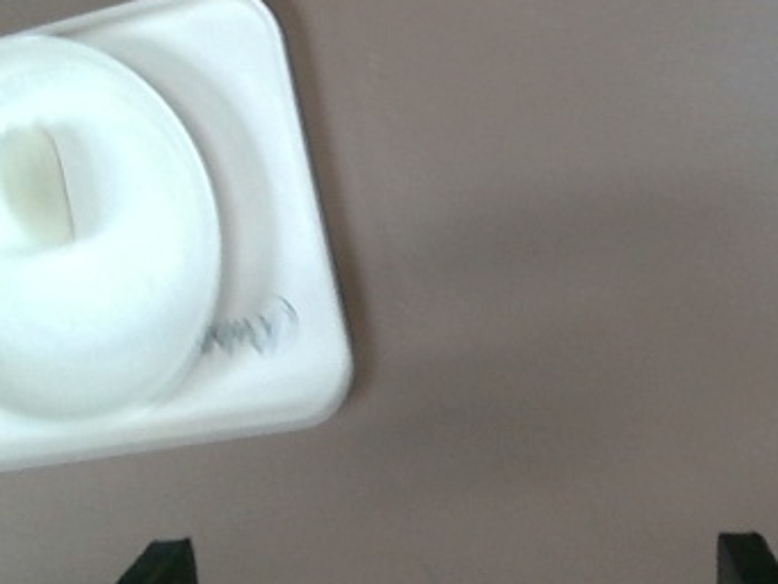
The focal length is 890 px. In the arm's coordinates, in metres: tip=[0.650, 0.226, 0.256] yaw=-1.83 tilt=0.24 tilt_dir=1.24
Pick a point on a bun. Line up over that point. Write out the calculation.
Bun: pixel (14, 185)
Spot straight below the gripper: (618, 306)
Gap right in the image: about -0.314 m
Gap up in the image: about 0.055 m
Image right, in the arm's axes = (cos(yaw), sin(yaw)) = (cos(-1.83), sin(-1.83)) = (-0.256, -0.967)
Image up, in the arm's axes = (-sin(yaw), cos(yaw)) = (0.967, -0.256)
Move = gap right * image right + gap up * image up = -0.314 * (-0.256, -0.967) + 0.055 * (0.967, -0.256) = (0.134, 0.290) m
Goal = tip + move = (0.650, 0.226) + (0.134, 0.290) = (0.784, 0.516) m
Distance to move = sqrt(0.134^2 + 0.290^2) = 0.319 m
Lined up before moving (within 0.02 m)? 0.319 >= 0.02, so no
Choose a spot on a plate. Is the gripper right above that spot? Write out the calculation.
Plate: pixel (124, 295)
Spot straight below the gripper: (618, 306)
Gap right in the image: about -0.253 m
Gap up in the image: about -0.001 m
Image right, in the arm's axes = (cos(yaw), sin(yaw)) = (cos(-1.83), sin(-1.83)) = (-0.256, -0.967)
Image up, in the arm's axes = (-sin(yaw), cos(yaw)) = (0.967, -0.256)
Move = gap right * image right + gap up * image up = -0.253 * (-0.256, -0.967) + (-0.001) * (0.967, -0.256) = (0.064, 0.245) m
Goal = tip + move = (0.650, 0.226) + (0.064, 0.245) = (0.714, 0.471) m
Distance to move = sqrt(0.064^2 + 0.245^2) = 0.253 m
Lined up (within 0.02 m)? 0.253 >= 0.02, so no
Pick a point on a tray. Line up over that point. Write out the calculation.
Tray: pixel (293, 341)
Spot straight below the gripper: (618, 306)
Gap right in the image: about -0.158 m
Gap up in the image: about -0.020 m
Image right, in the arm's axes = (cos(yaw), sin(yaw)) = (cos(-1.83), sin(-1.83)) = (-0.256, -0.967)
Image up, in the arm's axes = (-sin(yaw), cos(yaw)) = (0.967, -0.256)
Move = gap right * image right + gap up * image up = -0.158 * (-0.256, -0.967) + (-0.020) * (0.967, -0.256) = (0.021, 0.158) m
Goal = tip + move = (0.650, 0.226) + (0.021, 0.158) = (0.671, 0.384) m
Distance to move = sqrt(0.021^2 + 0.158^2) = 0.159 m
Lined up before moving (within 0.02 m)? 0.159 >= 0.02, so no
